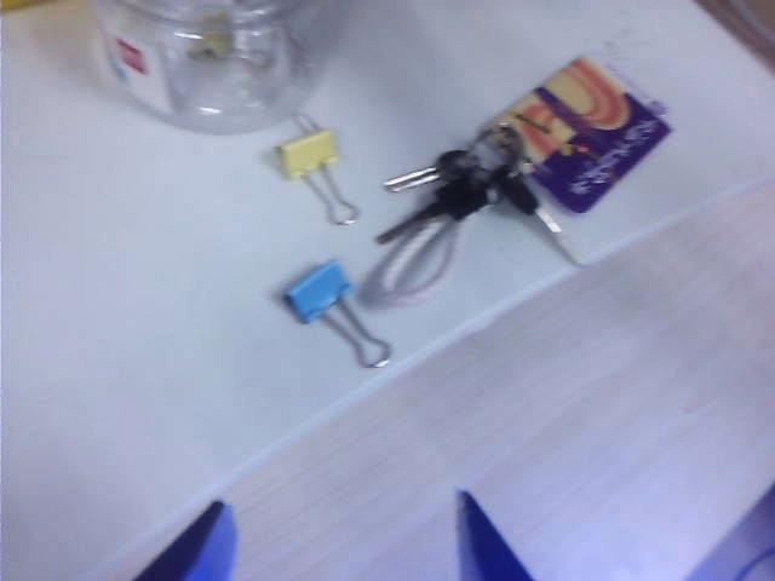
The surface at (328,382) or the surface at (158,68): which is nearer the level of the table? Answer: the surface at (328,382)
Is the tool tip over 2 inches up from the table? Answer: yes
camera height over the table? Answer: 8.5 inches
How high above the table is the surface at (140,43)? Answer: 1.7 inches
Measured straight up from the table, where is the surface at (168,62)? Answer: 1.4 inches
